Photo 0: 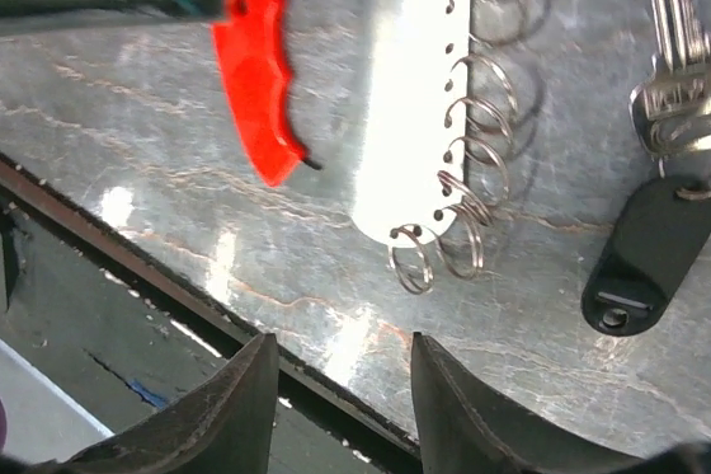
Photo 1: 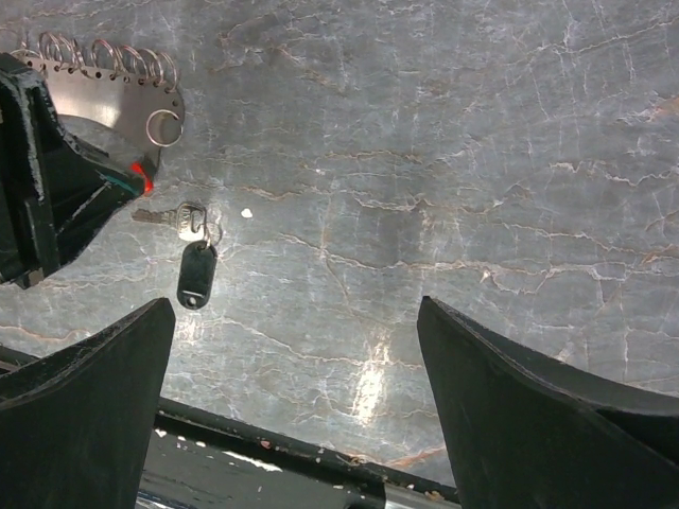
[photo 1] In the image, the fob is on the left.
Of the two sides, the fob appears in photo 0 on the right.
